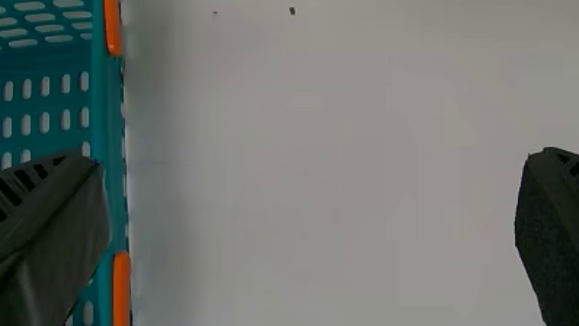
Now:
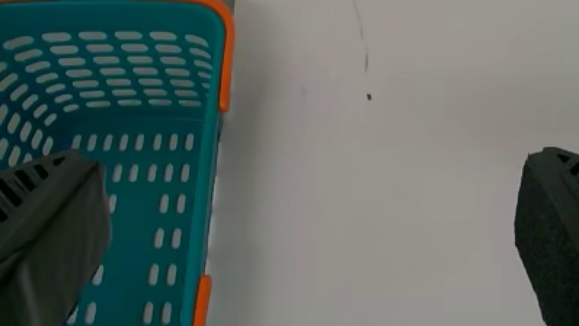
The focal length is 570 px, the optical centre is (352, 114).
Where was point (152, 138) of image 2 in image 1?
[58, 80]
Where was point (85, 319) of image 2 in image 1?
hidden
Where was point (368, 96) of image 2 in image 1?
[291, 10]
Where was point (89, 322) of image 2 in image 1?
hidden
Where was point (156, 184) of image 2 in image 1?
[72, 131]
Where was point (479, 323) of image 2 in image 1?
[437, 251]
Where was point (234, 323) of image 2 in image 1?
[170, 288]
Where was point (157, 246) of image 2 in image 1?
hidden
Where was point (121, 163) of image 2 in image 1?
[29, 113]
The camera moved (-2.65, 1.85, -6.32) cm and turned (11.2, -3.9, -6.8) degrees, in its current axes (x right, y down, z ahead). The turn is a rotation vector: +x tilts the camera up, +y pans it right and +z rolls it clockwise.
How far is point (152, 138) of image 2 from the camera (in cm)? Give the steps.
In image 1: (58, 80)
Lens distortion: small
Without the rotation = (58, 80) rotated by (-11.2, 3.9, 6.8) degrees = (104, 160)
Disparity in x = 104 − 152 = -48 px
Pixels from centre = 104 − 352 = -248 px
Depth = (focal length × move right − pixels from centre × move ahead) / disparity = (570 × (-2.65) − (-248) × (-6.32)) / (-48) = (-1510.5 − 1567.36) / (-48) = -3077.86 / (-48) = 64.1 cm
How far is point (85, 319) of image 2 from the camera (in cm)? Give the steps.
In image 1: hidden, so can't triangulate
Depth by eye ≈ 54.8 cm
